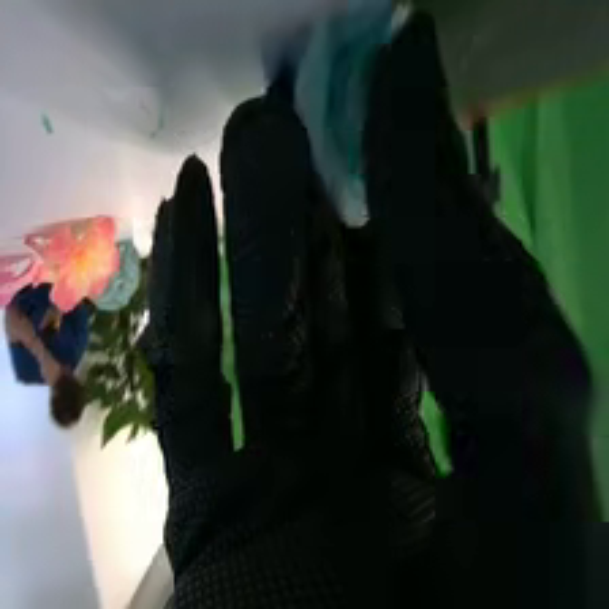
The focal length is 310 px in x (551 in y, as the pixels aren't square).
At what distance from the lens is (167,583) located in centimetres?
341.9

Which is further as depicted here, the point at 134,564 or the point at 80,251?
the point at 134,564

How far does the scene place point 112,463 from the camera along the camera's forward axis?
2815 millimetres

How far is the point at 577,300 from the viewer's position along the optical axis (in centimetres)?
119.6

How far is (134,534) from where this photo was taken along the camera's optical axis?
3.001m

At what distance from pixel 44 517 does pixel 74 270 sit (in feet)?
10.326

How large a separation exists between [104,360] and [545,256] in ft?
10.276

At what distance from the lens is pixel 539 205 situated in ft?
3.836

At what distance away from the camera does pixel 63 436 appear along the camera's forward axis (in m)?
2.430

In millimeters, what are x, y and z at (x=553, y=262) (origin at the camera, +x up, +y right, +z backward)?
(88, 963, -1192)

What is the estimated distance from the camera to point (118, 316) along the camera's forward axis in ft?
8.994

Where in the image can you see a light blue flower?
(343, 101)

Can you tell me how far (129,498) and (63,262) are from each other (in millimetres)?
3404

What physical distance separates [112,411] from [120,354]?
0.299m

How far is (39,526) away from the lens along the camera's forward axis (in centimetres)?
242.2

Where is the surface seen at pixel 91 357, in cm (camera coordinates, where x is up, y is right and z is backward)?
(-27.0, -187.6, -264.2)

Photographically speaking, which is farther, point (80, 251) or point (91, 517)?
point (91, 517)
